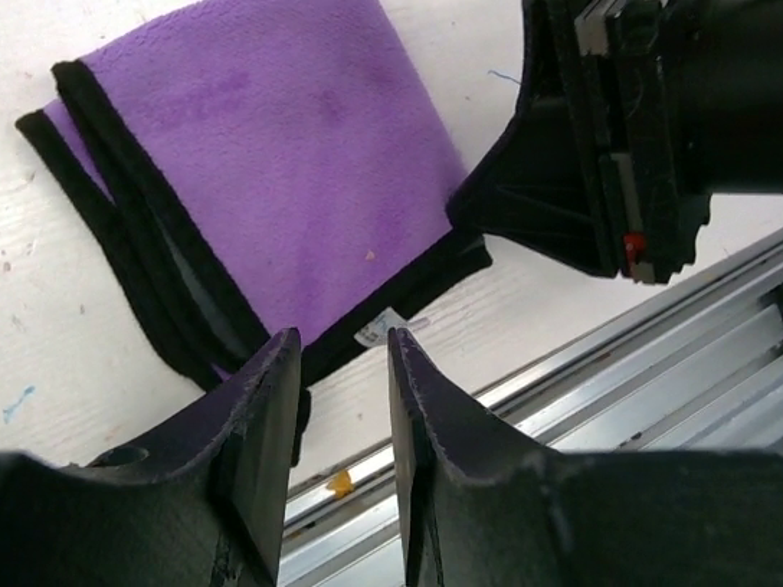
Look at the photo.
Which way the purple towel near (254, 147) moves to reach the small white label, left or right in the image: right.
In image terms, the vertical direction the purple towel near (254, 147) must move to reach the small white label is down.
